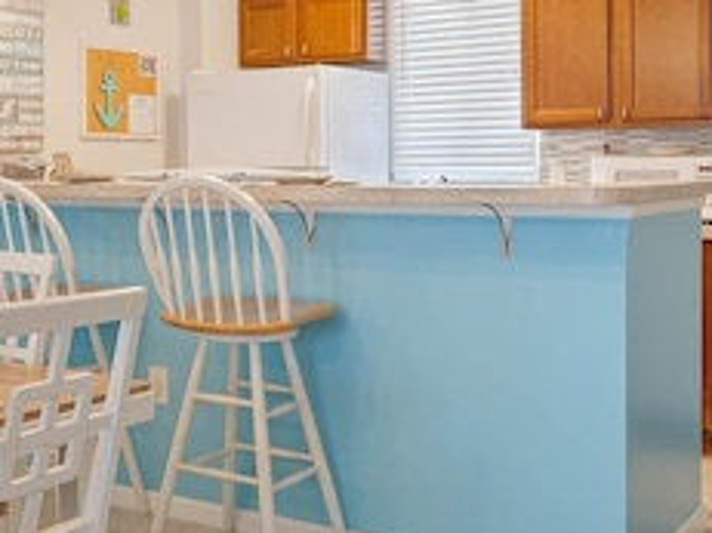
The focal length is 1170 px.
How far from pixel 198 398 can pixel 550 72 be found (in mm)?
2839

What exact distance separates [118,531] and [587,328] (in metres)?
1.50

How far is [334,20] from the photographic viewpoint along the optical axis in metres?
5.96

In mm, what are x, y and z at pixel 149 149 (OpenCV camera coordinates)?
(-1014, -575, 5670)

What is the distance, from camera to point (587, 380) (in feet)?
9.94

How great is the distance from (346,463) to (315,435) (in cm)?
19

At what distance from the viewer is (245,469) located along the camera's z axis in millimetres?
3554

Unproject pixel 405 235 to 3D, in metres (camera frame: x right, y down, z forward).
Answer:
(0.12, -0.08, 3.24)

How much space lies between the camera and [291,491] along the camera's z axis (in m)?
3.46

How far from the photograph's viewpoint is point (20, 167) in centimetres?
433

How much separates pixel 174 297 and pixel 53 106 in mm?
2060

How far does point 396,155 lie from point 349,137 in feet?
1.76

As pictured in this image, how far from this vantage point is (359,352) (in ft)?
10.9

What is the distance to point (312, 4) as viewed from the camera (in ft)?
19.7

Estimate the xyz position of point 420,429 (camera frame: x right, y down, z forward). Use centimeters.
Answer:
(16, 44, 325)

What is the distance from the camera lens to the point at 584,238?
300cm

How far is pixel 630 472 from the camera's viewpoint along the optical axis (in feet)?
10.00

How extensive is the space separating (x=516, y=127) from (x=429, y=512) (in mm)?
3078
